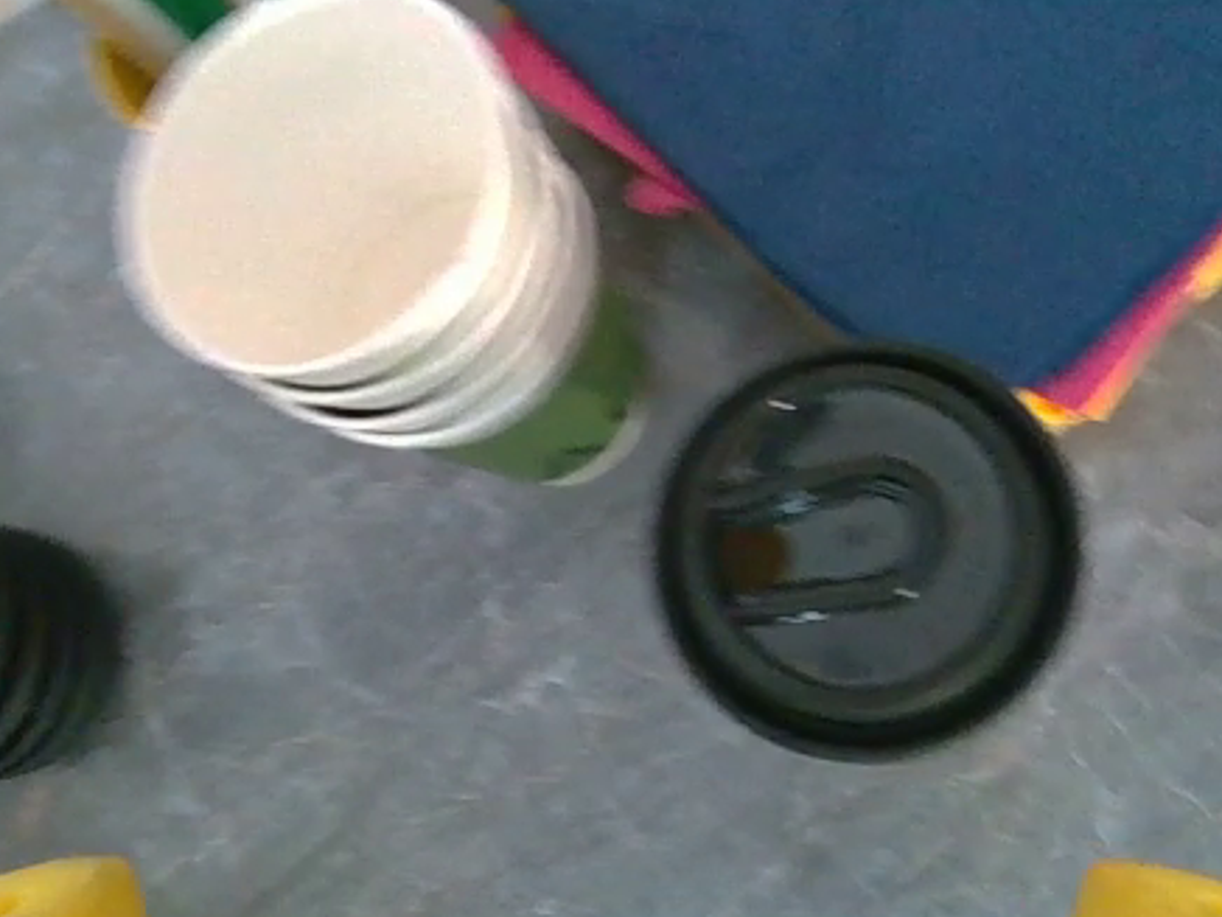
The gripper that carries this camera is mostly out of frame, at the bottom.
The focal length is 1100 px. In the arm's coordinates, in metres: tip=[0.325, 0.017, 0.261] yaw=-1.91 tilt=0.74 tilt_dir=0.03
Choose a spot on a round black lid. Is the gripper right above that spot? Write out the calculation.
Round black lid: pixel (870, 517)
Spot straight below the gripper: (870, 798)
Offset right in the image ≈ 0.014 m
Offset up in the image ≈ 0.059 m
Image right, in the arm's axes = (cos(yaw), sin(yaw)) = (cos(-1.91), sin(-1.91)) = (-0.333, -0.943)
Image up, in the arm's axes = (-sin(yaw), cos(yaw)) = (0.943, -0.333)
Move = offset right × image right + offset up × image up = 0.014 × (-0.333, -0.943) + 0.059 × (0.943, -0.333) = (0.051, -0.033) m
New position = tip + move = (0.325, 0.017) + (0.051, -0.033) = (0.376, -0.016) m
Length of the move = √(0.051² + (-0.033)²) = 0.061 m
Lined up (within 0.02 m)? 0.061 ≥ 0.02, so no
